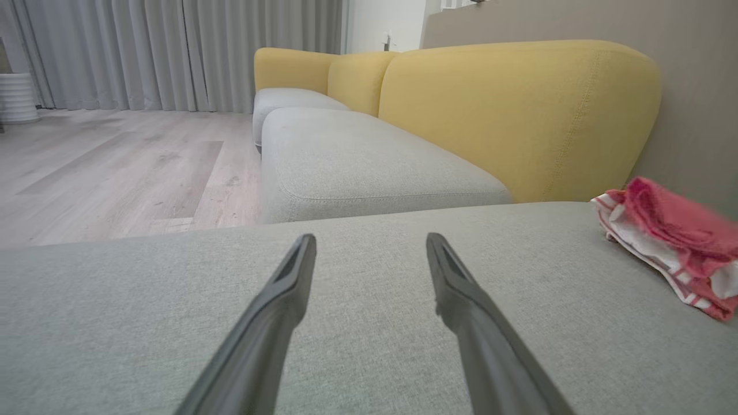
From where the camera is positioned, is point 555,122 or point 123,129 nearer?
point 555,122

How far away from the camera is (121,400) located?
0.138 meters

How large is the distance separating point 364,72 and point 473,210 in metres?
1.482

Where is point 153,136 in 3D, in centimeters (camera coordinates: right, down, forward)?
(-154.4, -59.8, 197.3)

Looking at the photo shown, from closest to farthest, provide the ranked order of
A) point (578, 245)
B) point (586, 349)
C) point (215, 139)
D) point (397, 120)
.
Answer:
1. point (586, 349)
2. point (578, 245)
3. point (397, 120)
4. point (215, 139)

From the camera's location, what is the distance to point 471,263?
0.276 meters

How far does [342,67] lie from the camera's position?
2.058m

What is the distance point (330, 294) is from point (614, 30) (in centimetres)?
105.6

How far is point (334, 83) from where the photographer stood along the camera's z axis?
7.367 feet

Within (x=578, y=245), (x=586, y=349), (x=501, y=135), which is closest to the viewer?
(x=586, y=349)

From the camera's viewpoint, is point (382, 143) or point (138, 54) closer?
point (382, 143)

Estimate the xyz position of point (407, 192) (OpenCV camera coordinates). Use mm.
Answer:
(79, -55, 566)

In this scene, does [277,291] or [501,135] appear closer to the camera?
[277,291]

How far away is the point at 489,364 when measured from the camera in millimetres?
61

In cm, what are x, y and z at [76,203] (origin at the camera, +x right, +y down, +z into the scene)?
(-113.6, -6.3, 104.3)

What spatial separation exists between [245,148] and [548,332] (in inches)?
79.67

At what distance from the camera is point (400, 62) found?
1323 millimetres

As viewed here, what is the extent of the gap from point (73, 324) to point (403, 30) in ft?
7.026

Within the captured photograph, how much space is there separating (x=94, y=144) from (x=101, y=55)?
5.205ft

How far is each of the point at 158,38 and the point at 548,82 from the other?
3442 millimetres

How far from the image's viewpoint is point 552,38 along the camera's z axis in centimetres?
91.1

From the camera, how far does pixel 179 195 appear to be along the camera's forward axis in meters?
1.184

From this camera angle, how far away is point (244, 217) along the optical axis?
1.077 m
